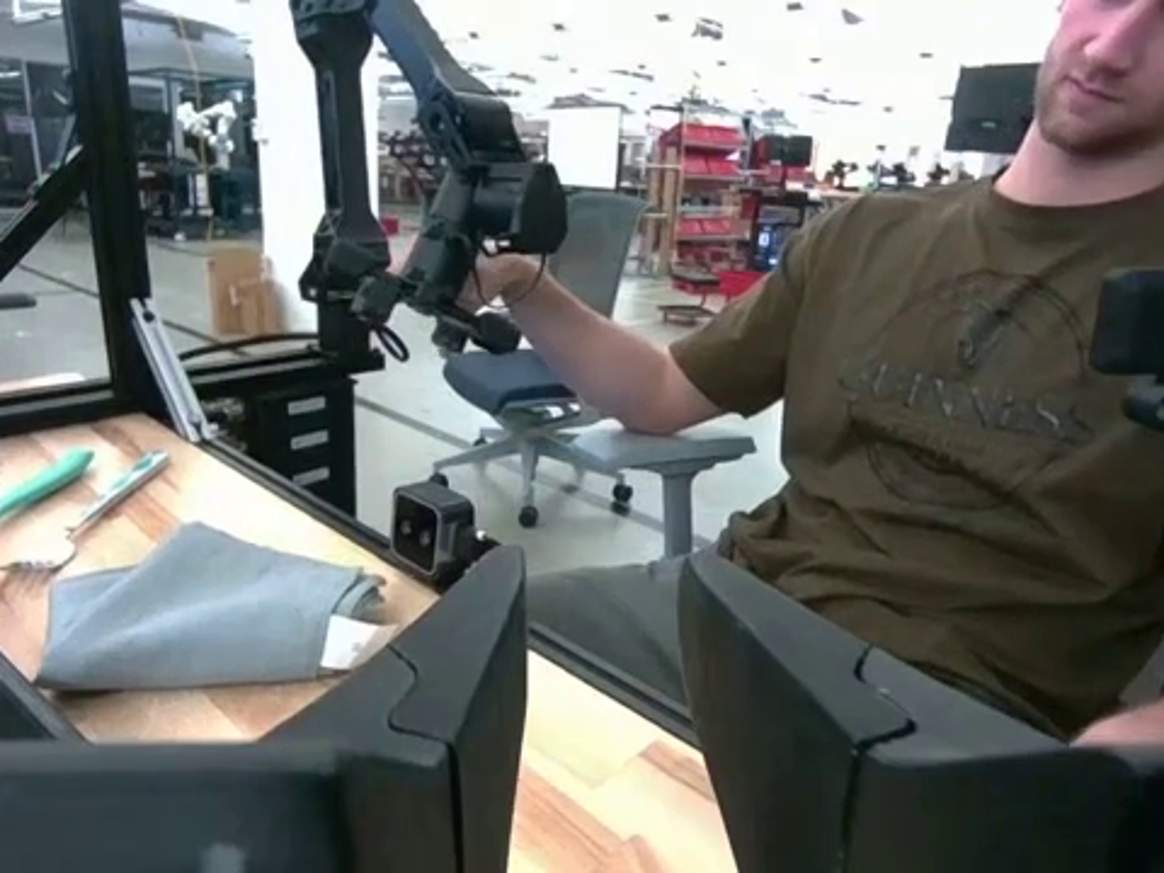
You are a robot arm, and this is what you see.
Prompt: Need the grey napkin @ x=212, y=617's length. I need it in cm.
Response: 17.5cm

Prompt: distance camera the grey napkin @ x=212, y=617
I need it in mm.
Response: 405mm

